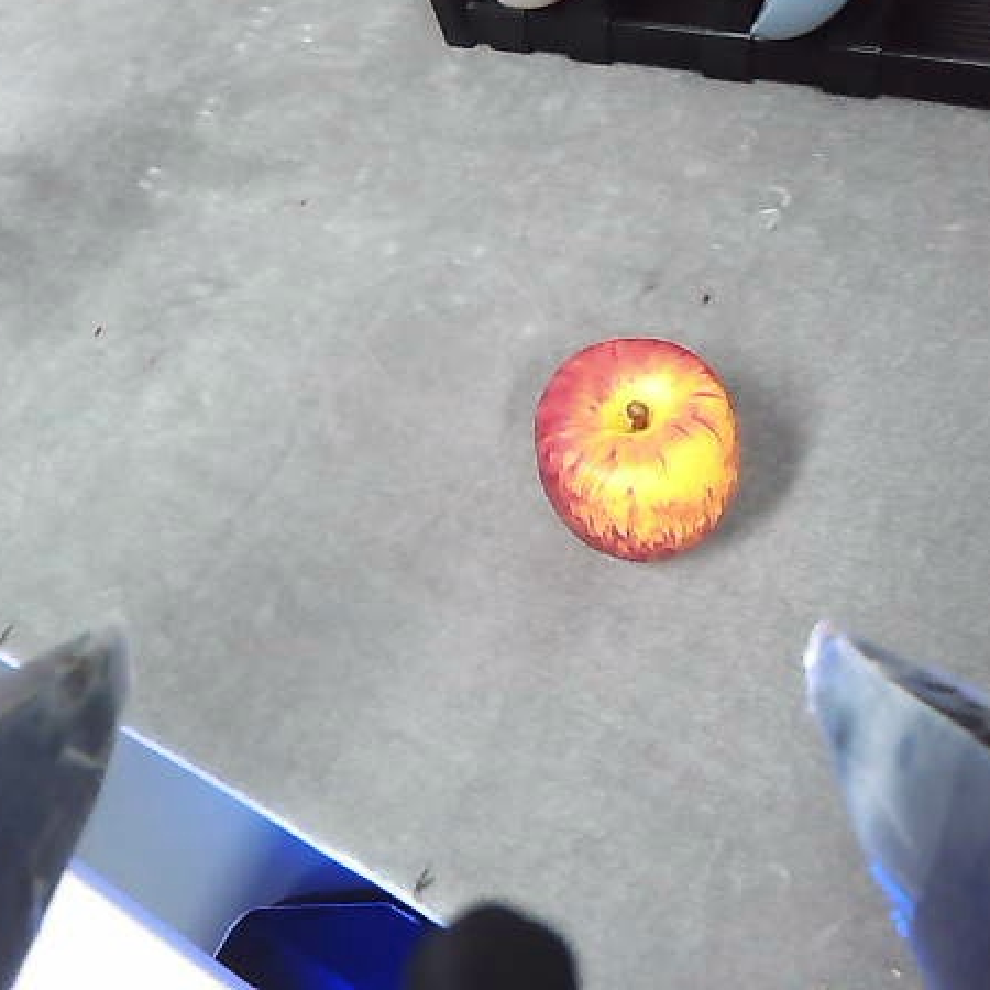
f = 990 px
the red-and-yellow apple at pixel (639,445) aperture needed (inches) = 2.6
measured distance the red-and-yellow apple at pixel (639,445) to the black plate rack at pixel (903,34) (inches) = 9.8
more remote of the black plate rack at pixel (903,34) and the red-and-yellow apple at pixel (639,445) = black plate rack
